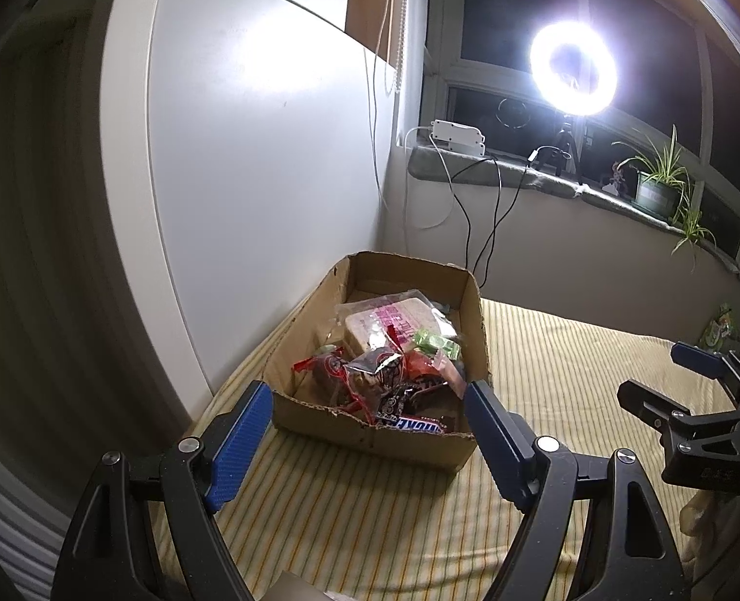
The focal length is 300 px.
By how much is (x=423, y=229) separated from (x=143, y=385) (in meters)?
0.680

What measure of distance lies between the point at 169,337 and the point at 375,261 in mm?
280

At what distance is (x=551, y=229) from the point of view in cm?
61.1

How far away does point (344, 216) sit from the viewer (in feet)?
1.634

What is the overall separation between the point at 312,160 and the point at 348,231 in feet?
0.648

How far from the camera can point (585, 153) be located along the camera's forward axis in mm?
1018

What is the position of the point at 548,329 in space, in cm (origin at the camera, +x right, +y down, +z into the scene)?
(26.0, 4.2, 37.7)

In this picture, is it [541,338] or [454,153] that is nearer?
[541,338]

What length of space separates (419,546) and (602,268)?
0.767 m

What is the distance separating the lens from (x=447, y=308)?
39.2 cm

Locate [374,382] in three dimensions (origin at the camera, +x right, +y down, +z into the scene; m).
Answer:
(0.003, 0.058, 0.208)

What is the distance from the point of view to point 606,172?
99.9cm

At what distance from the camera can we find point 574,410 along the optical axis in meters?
0.255

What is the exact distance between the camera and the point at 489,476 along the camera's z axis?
199mm

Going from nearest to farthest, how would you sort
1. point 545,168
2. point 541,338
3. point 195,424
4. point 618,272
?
point 195,424, point 541,338, point 618,272, point 545,168

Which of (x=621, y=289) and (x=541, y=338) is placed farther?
(x=621, y=289)

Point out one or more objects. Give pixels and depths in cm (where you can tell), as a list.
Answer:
- white cabinet wall [258,166]: 25.3 cm
- green packet [721,326]
- open cardboard box [365,430]: 18.1 cm
- green sweet [434,344]: 27.8 cm

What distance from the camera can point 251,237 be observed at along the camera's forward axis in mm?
277
